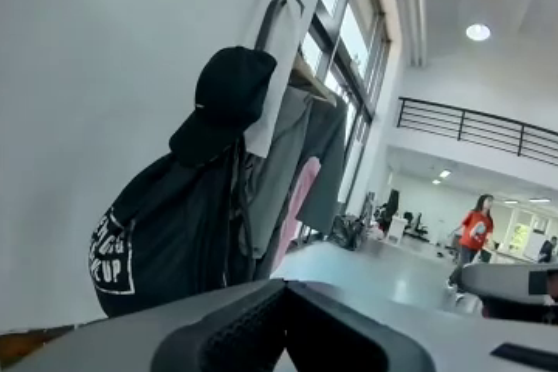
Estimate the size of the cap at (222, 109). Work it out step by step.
Physical span: about 23.6 cm
Edge pixels: (197, 165), (251, 50)
Apparent span = sqrt((251 - 197)^2 + (165 - 50)^2) = 127 px
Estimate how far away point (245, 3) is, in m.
1.063
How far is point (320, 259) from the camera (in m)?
3.111
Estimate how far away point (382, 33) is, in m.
4.236
